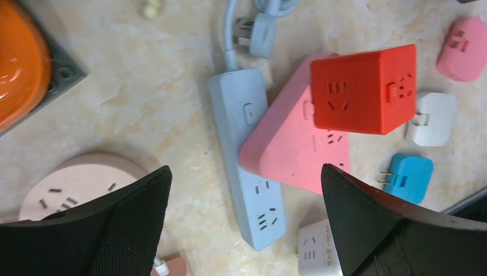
Query: Suppose the pink power strip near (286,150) gets towed away from the orange-red cube socket. Which side of the pink power strip is at the front, left or right?
Result: Left.
Query: Splitting the image with a vertical line between the orange-red cube socket and the pink power strip, is the orange-red cube socket in the right or left part?
Result: Right.
Query: If y grows downward from the top of the photo, does the pink power strip have a smaller y than the orange-red cube socket?
Result: No.
